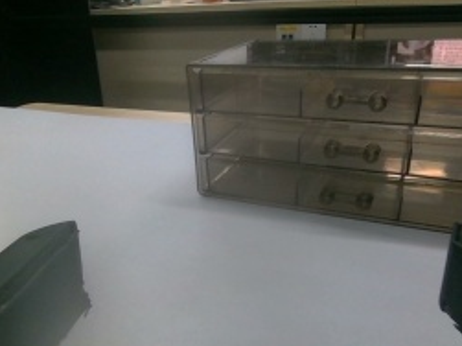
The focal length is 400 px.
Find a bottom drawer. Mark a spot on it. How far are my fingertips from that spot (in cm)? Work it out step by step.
Where the fingertips would meet: at (255, 234), depth: about 11.2 cm
Bottom drawer: at (409, 201), depth: about 26.2 cm
Ahead = object depth - fingertip depth = 26.2 - 11.2 = 15.0 cm
Right of the fingertips: about 11.3 cm
Down from the fingertips: about -1.3 cm
Distance = sqrt(ahead^2 + right^2 + down^2) = sqrt(15.0^2 + 11.3^2 + (-1.3)^2) = 18.8 cm
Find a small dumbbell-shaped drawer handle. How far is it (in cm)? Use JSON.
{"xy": [374, 100], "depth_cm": 23.7}
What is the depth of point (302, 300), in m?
0.216
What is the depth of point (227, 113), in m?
0.284
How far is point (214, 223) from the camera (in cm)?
29.0
